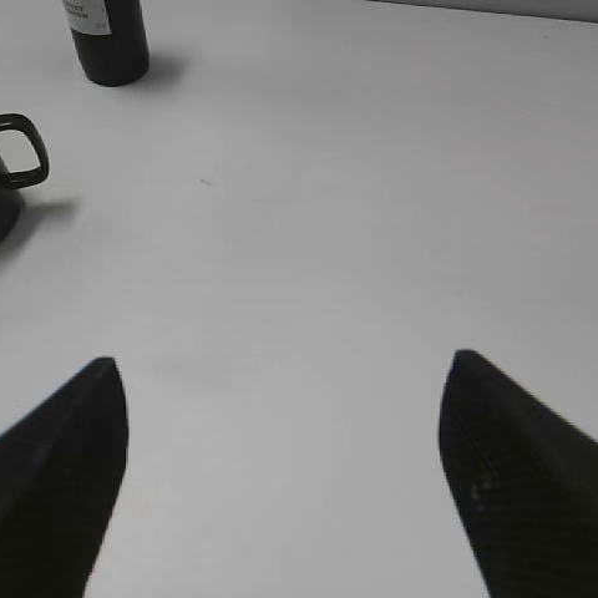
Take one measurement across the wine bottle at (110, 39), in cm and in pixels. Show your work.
Physical size ≈ 5.8 cm
Endpoints: (74, 46), (145, 33)
Apparent size = √((145 - 74)² + (46 - 33)²) = 72 px
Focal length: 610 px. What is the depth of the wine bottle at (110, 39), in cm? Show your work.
Distance = focal length × physical size / apparent size = 610 × 5.8 / 72 = 49.1 cm
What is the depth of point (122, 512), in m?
0.303
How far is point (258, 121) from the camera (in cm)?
49.6
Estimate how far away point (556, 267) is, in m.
0.404
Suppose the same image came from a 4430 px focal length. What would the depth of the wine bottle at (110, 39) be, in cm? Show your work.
Distance = focal length × physical size / apparent size = 4430 × 5.8 / 72 = 356.9 cm
